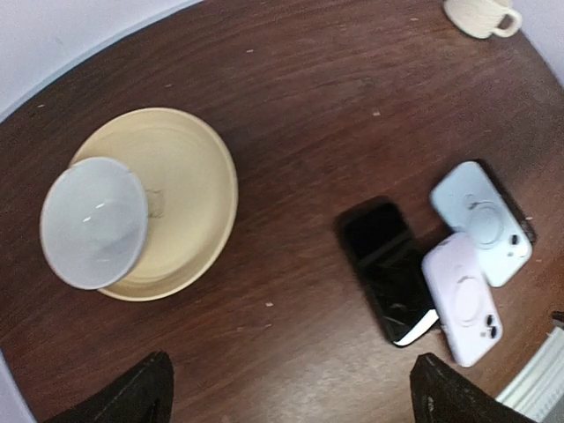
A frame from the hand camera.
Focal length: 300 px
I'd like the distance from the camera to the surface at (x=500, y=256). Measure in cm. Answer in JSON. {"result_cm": 29.8}
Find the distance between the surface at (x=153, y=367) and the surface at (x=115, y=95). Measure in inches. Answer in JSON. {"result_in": 14.1}
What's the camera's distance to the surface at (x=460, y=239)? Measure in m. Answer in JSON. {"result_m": 0.296}
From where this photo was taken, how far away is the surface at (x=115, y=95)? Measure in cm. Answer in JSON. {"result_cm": 31.1}
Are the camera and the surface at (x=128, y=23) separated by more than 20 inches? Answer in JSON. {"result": false}
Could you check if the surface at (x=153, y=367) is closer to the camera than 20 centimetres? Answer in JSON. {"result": true}
